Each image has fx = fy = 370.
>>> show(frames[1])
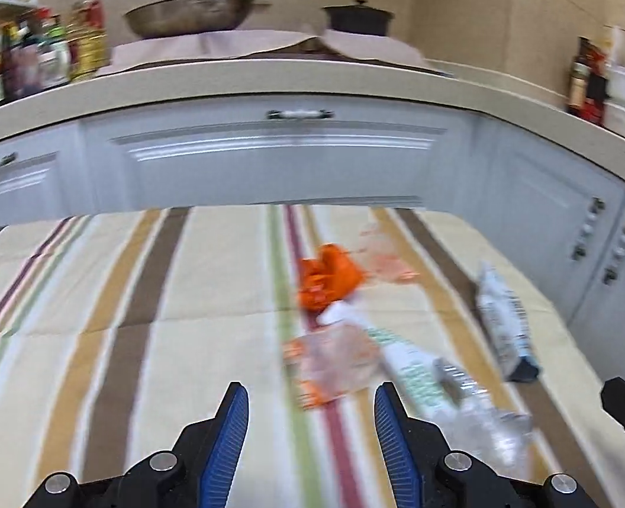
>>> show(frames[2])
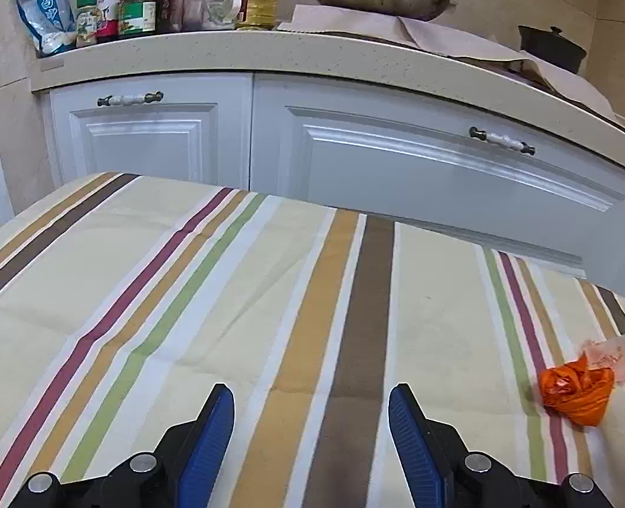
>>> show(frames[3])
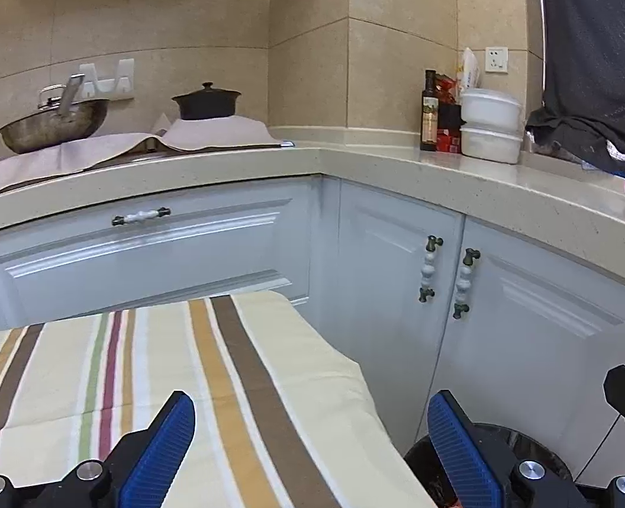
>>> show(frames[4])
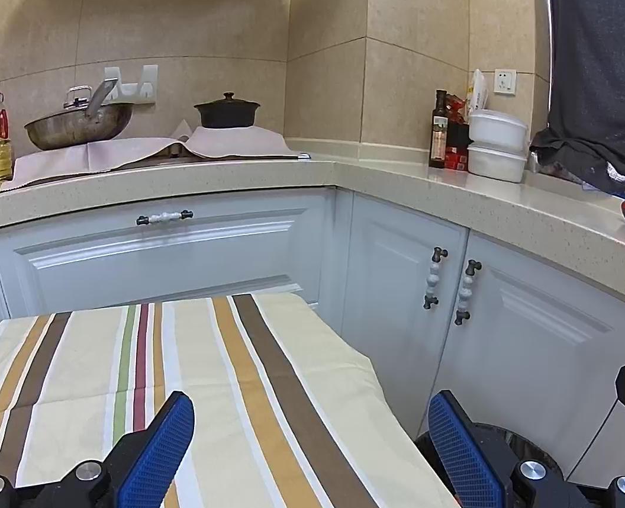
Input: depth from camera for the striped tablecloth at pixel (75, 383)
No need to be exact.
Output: 31 cm.
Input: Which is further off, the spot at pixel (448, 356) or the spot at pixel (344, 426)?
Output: The spot at pixel (448, 356).
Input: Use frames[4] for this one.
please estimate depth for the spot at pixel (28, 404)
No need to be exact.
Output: 27 cm.
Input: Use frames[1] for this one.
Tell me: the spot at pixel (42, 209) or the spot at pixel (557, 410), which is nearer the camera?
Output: The spot at pixel (557, 410).
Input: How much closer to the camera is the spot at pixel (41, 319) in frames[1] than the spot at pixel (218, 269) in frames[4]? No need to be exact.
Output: 55 cm.
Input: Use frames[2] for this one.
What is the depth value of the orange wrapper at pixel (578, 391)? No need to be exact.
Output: 17 cm.
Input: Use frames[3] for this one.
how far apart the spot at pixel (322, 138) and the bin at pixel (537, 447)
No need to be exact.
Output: 90 cm.
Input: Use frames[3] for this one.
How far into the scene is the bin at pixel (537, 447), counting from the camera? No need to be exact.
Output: 42 cm.
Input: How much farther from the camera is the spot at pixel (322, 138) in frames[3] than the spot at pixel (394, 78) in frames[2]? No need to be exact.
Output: 53 cm.
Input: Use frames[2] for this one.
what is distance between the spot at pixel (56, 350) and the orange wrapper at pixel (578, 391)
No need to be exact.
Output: 34 cm.
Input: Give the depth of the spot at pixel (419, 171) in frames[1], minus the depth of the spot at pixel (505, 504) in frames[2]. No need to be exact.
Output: 71 cm.
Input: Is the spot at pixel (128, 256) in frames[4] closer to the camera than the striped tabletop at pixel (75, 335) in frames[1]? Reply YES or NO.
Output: NO.
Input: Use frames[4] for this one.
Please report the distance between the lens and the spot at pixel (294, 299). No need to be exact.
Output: 54 cm.
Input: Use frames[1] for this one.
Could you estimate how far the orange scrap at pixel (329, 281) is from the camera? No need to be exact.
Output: 27 cm.
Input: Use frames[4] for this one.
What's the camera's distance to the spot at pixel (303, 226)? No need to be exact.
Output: 88 cm.
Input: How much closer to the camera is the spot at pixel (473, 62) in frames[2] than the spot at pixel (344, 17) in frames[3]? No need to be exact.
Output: 34 cm.
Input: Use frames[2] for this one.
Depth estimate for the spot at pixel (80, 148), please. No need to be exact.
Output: 54 cm.
